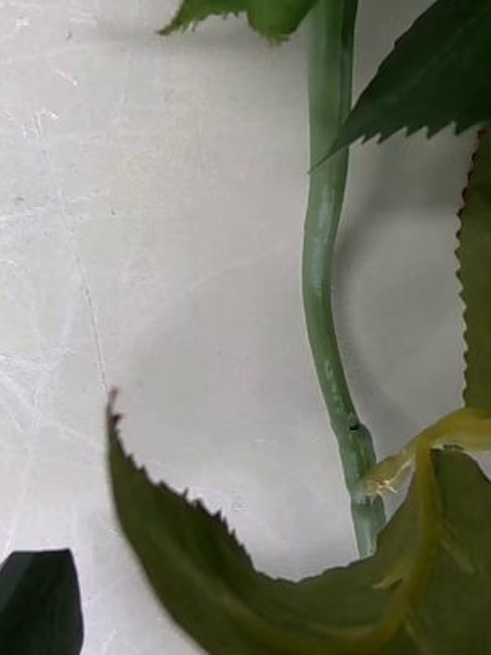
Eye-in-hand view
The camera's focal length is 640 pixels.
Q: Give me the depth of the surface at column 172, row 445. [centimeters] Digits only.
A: 12.2
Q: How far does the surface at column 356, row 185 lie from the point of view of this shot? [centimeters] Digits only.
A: 9.8
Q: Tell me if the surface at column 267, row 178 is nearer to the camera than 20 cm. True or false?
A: True
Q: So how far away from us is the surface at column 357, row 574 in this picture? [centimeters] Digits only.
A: 7.2
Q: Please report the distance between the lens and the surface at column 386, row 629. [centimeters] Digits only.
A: 5.9
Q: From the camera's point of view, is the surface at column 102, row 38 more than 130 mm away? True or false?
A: False
